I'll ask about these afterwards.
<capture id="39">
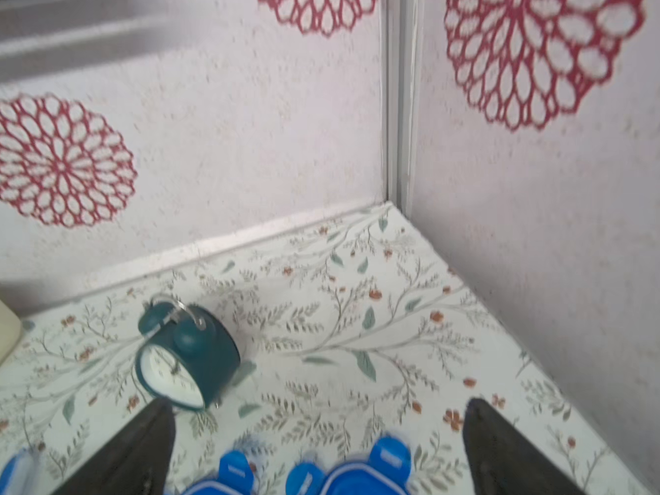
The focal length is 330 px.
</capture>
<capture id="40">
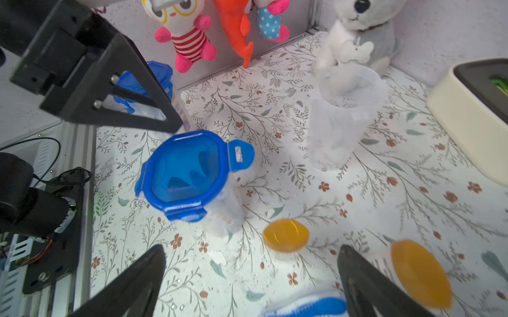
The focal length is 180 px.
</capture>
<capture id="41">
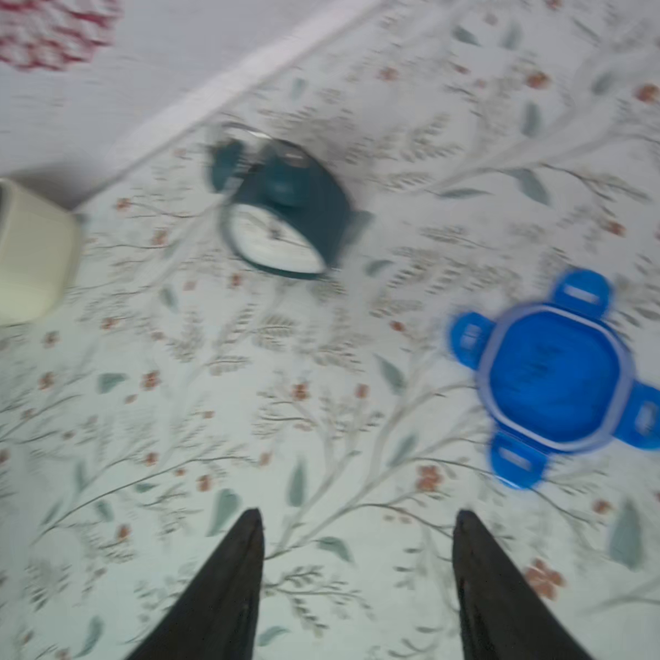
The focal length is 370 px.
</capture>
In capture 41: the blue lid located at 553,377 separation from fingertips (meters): 0.18
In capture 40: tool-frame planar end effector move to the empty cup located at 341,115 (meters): right: 0.10; up: 0.04
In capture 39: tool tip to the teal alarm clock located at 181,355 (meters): 0.24
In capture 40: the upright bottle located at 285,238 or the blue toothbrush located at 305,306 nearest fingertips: upright bottle
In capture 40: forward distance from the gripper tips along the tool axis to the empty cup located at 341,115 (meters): 0.14
